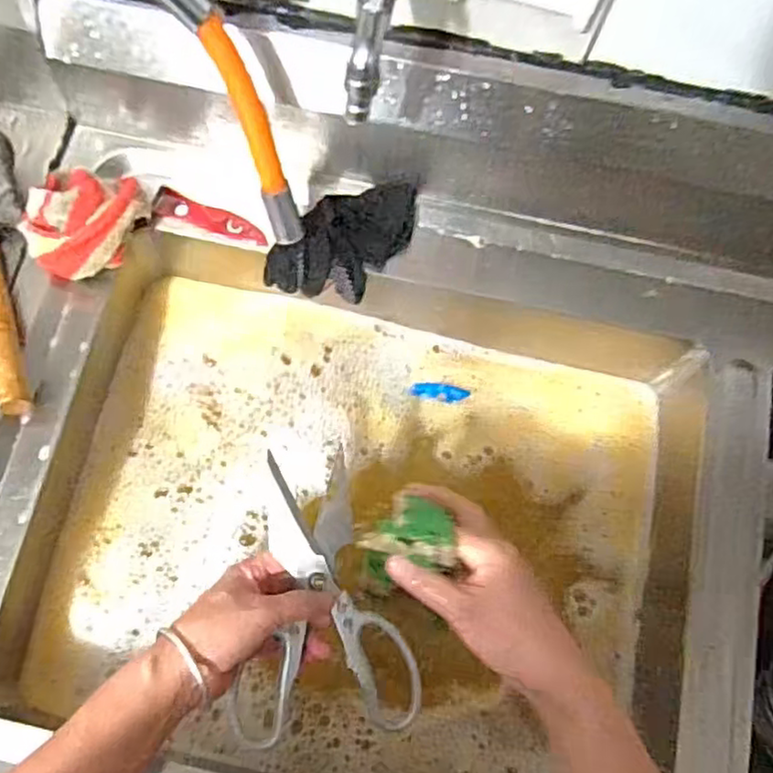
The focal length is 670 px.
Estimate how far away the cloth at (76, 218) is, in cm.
55.5
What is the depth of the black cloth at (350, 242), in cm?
58.6
